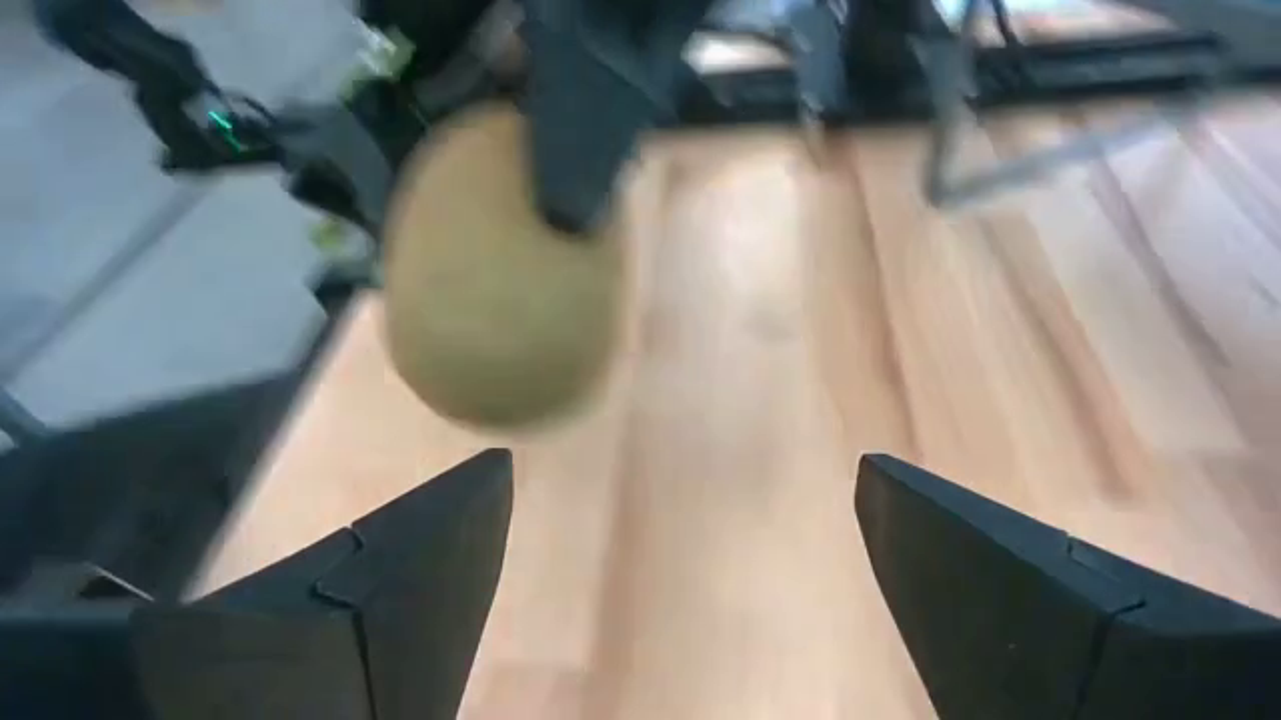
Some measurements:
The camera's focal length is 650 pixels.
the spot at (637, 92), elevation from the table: 201 millimetres
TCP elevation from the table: 168 millimetres
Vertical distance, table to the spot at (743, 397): 0 millimetres
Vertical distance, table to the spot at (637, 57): 204 millimetres
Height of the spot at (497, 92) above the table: 186 millimetres
